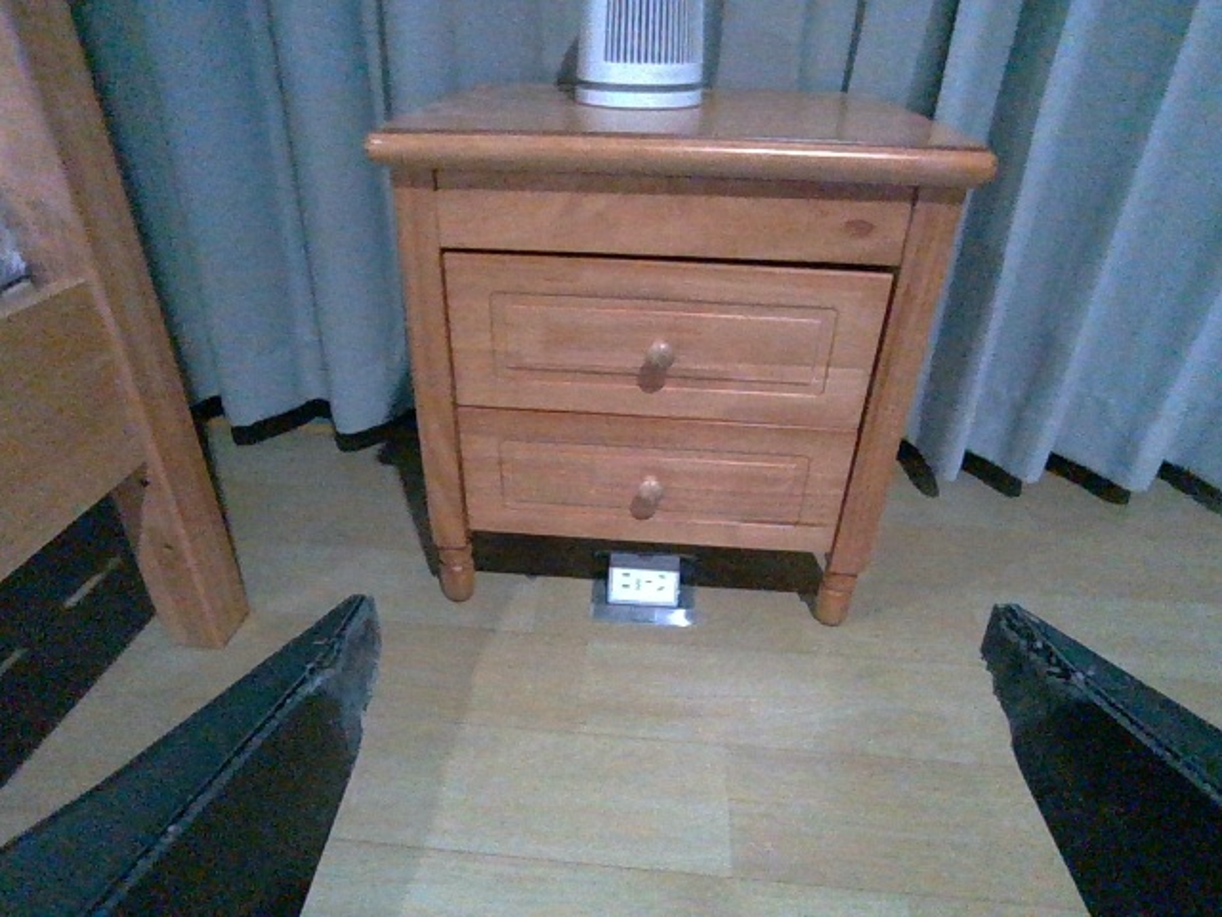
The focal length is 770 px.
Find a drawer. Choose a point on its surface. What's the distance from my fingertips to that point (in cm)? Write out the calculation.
Where the fingertips would meet: at (677, 630), depth ≈ 10.2 cm
Drawer: at (604, 335), depth ≈ 64.1 cm
Forward = object depth - fingertip depth = 64.1 - 10.2 = 53.9 cm
Right of the fingertips ≈ -1.4 cm
Down from the fingertips ≈ -13.4 cm
Straight-line distance = sqrt(forward^2 + right^2 + down^2) = sqrt(53.9^2 + (-1.4)^2 + (-13.4)^2) = 55.6 cm
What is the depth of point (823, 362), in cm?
64.1
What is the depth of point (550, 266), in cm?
61.4
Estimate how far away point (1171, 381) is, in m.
0.87
